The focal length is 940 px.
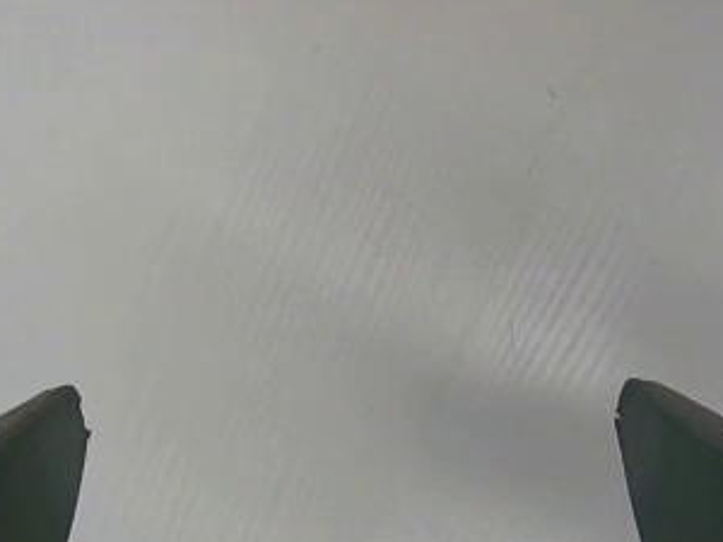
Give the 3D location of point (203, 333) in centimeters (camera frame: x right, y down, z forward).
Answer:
(-5.7, 2.3, 34.1)

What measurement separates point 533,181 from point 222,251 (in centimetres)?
11.4

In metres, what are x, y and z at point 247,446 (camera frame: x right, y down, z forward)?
(-0.041, 0.063, 0.332)

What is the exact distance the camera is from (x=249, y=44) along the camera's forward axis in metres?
0.346

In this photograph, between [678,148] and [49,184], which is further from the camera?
[49,184]

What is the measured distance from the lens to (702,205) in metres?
0.293

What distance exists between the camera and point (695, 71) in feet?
0.975

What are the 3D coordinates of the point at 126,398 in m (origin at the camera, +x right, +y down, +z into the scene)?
(-0.088, 0.048, 0.348)

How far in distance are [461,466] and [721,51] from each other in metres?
0.155

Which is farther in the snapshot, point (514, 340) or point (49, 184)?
point (49, 184)

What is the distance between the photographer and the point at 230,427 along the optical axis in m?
0.335

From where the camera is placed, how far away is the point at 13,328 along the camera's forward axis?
0.366 meters

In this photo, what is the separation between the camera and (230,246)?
0.341 metres

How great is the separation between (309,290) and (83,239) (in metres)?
0.095

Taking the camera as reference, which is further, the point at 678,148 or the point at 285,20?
the point at 285,20

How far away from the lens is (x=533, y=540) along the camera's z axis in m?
0.299

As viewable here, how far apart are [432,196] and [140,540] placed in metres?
0.164

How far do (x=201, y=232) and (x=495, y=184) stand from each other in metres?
0.109

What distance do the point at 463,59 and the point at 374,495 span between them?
0.494 ft

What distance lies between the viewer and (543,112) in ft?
1.019

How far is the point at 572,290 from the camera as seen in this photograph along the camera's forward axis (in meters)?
0.303
